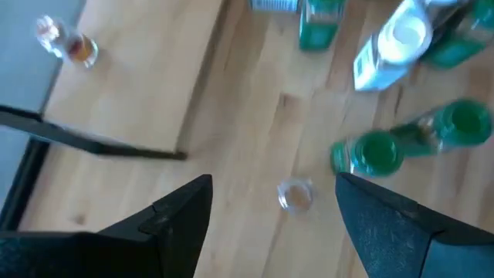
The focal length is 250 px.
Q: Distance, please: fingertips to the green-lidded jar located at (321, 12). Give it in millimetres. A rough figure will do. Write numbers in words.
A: Two hundred thirty-four millimetres
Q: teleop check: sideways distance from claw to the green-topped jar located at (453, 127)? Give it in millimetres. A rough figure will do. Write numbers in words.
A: One hundred seventy-seven millimetres to the right
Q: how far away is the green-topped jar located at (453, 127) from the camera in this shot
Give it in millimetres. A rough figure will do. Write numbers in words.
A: Two hundred twenty-six millimetres
